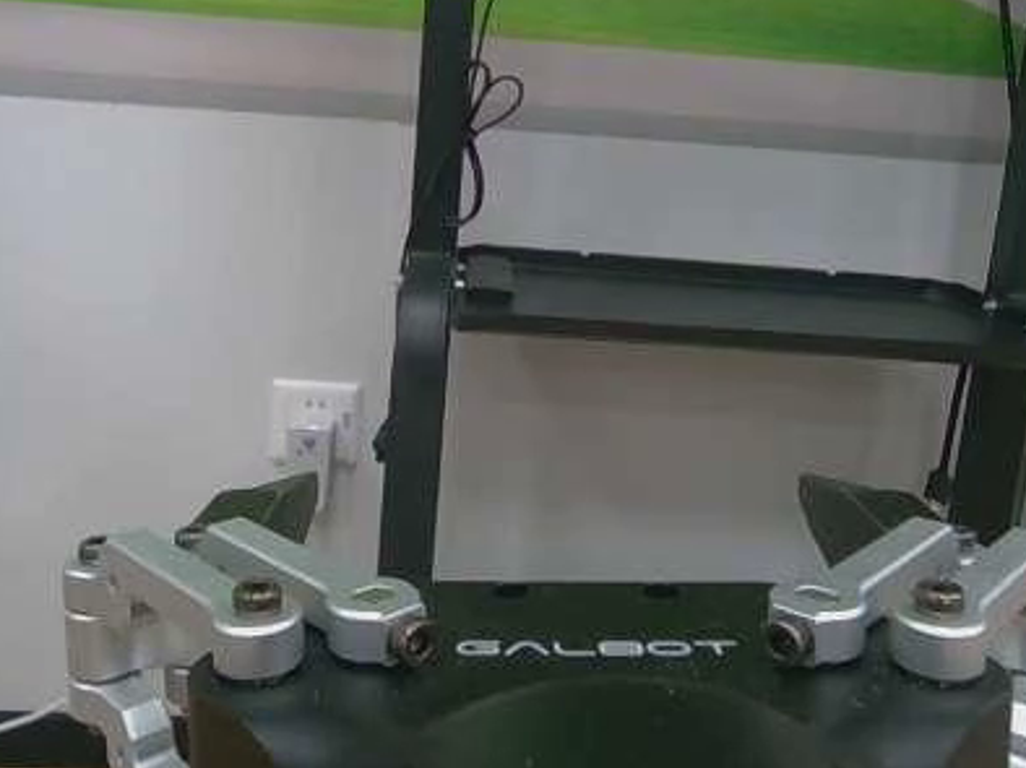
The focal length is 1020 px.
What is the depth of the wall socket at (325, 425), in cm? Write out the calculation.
Real span ≈ 8.9 cm
Edges: (269, 425), (360, 425)
Span in the image = 360 - 269 = 91 px
Distance from the camera = focal length × real span / span in the image = 1020 × 8.9 / 91 = 99.8 cm
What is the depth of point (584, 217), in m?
0.993
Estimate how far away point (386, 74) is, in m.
0.950
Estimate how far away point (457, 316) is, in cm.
71.1
